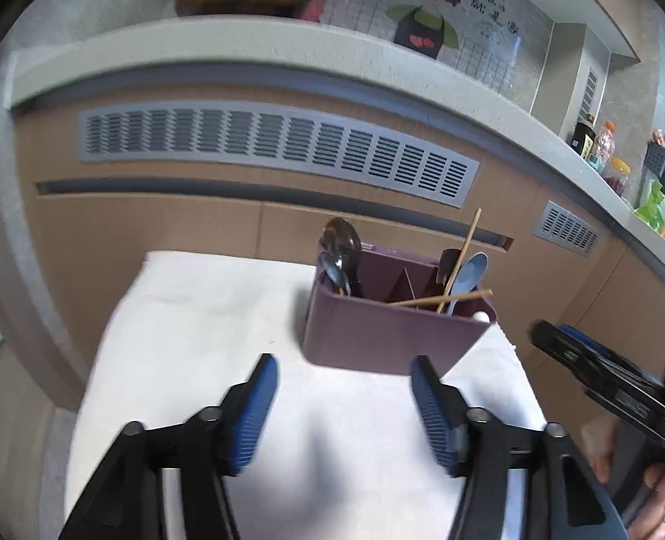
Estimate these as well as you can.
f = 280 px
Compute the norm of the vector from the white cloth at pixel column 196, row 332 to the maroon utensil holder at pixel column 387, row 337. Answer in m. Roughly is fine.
0.20 m.
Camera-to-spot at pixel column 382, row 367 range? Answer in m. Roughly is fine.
0.28 m.
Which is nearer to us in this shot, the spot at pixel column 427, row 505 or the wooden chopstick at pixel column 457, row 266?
The spot at pixel column 427, row 505.
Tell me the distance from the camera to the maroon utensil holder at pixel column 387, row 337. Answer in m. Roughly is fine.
0.25 m.
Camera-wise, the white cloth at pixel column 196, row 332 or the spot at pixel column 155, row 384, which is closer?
The spot at pixel column 155, row 384.
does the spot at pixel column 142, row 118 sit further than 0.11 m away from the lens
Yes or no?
Yes.
